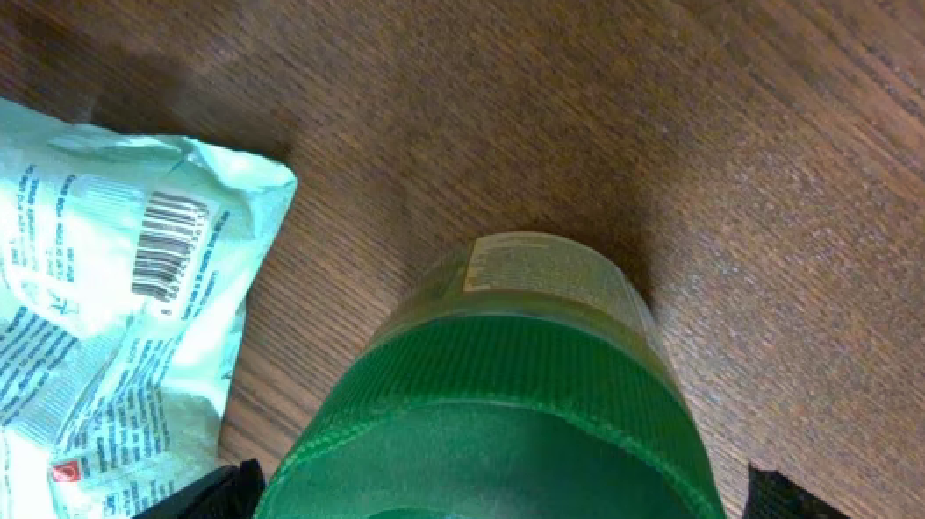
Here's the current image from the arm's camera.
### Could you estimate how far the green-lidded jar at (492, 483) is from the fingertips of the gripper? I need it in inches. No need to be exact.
It measures 1 in.

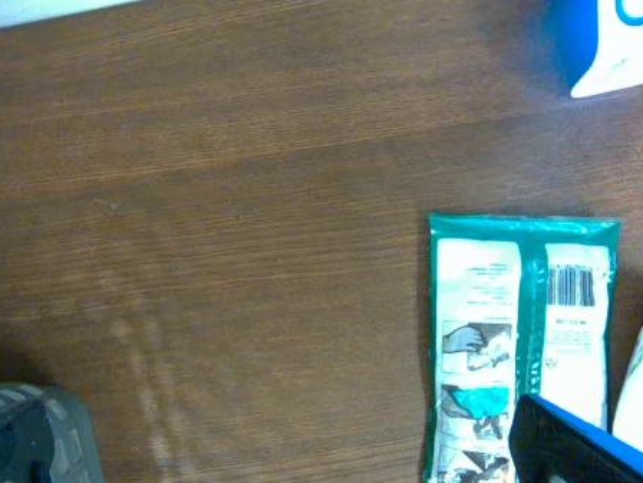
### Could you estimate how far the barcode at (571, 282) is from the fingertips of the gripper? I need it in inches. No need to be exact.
It measures 13 in.

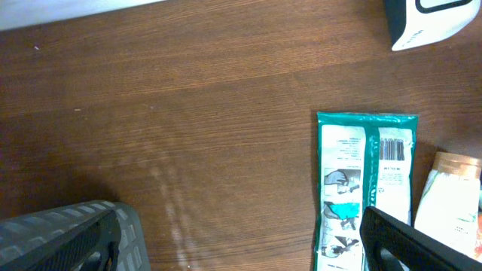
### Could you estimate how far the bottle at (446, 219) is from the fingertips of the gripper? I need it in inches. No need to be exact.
It measures 14 in.

